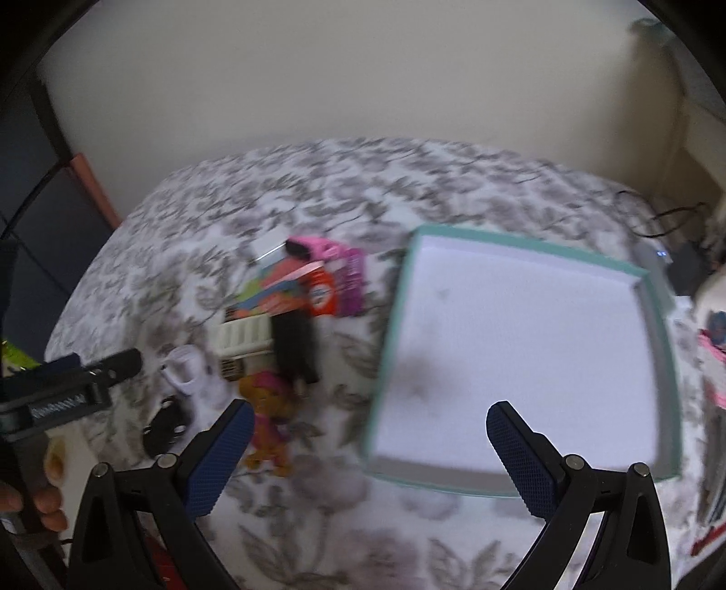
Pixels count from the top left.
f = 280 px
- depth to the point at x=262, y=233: 35.4 cm
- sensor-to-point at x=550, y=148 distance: 38.4 cm
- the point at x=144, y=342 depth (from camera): 28.5 cm
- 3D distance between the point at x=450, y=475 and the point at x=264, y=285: 24.4 cm
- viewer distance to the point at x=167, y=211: 48.5 cm
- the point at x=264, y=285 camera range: 27.3 cm
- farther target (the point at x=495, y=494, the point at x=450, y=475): the point at x=450, y=475
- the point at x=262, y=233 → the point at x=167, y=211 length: 36.7 cm
